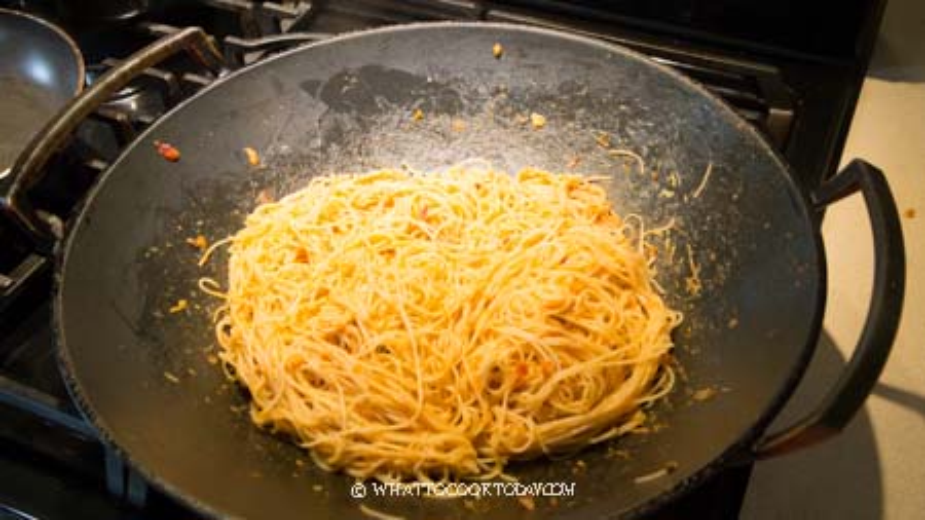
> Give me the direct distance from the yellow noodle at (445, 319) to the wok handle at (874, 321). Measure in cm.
Around 24.3cm.
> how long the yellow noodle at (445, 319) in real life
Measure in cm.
That's around 25.3cm.
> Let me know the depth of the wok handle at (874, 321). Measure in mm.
Looks like 551mm.
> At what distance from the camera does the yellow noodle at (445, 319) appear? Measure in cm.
It's about 70.7cm away.
